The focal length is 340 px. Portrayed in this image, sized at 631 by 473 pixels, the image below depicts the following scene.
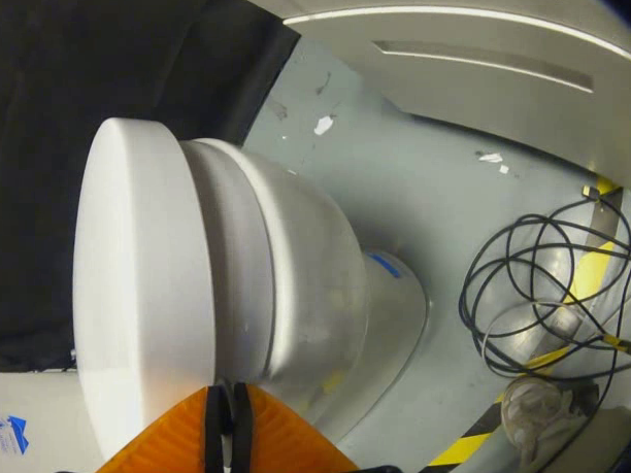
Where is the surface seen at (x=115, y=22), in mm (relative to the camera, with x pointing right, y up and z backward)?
(-429, 634, -562)

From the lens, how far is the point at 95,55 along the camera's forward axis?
58.1cm

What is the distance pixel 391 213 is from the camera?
60.6 cm

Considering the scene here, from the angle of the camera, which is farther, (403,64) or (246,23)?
(246,23)

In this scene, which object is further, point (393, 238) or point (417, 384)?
point (393, 238)

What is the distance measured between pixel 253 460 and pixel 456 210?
52.5 cm

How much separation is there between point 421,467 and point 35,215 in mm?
1111

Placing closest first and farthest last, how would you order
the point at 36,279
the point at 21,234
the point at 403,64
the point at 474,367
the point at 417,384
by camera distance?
the point at 403,64, the point at 474,367, the point at 417,384, the point at 21,234, the point at 36,279

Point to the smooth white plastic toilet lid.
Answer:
(133,285)

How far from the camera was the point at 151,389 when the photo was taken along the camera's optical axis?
0.377 ft

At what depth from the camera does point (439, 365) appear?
483 mm

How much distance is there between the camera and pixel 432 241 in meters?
0.55

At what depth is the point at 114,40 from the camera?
59.2cm

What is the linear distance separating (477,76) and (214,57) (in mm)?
774

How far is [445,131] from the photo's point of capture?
546mm

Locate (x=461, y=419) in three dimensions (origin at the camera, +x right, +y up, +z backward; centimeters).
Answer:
(25.7, -31.4, -42.4)

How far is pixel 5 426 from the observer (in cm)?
25.5

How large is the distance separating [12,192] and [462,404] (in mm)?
1105
